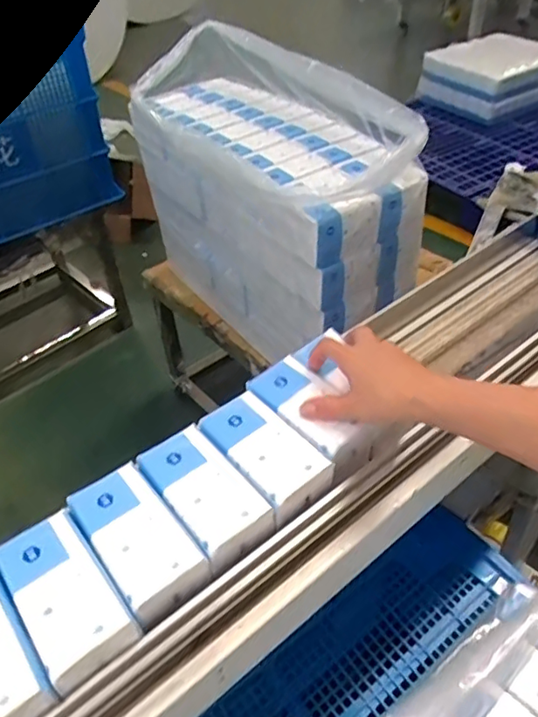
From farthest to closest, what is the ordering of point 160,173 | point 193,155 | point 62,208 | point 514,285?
point 62,208, point 160,173, point 193,155, point 514,285

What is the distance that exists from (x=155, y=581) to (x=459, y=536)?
25.35 inches

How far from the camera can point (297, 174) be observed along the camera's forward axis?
3.159 ft

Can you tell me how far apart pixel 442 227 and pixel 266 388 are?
7.781ft

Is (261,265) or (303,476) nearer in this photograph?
(303,476)

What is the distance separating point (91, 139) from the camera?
1684 millimetres

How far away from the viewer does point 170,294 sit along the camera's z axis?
4.837 ft

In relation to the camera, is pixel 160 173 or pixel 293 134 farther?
pixel 160 173

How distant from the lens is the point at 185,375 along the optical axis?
1.779 meters

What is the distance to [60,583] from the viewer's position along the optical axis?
425 millimetres

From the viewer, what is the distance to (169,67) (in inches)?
49.69

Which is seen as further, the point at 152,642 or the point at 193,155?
the point at 193,155

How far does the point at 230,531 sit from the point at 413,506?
26.7 cm

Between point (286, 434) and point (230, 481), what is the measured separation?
2.80 inches

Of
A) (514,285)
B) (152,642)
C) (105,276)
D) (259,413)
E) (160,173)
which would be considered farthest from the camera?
(105,276)

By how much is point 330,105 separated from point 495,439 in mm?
836

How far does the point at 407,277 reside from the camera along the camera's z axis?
1.047m

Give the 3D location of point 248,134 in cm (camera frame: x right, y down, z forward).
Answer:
(-4.0, -43.1, 108.8)

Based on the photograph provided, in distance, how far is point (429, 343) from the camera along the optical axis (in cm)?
74.5

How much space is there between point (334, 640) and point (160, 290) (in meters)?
0.977

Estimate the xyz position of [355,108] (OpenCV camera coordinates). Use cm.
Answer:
(15.2, -44.3, 99.9)

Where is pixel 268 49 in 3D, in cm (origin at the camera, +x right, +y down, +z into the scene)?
(-0.1, -63.8, 116.4)

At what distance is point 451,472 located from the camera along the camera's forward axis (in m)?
0.633
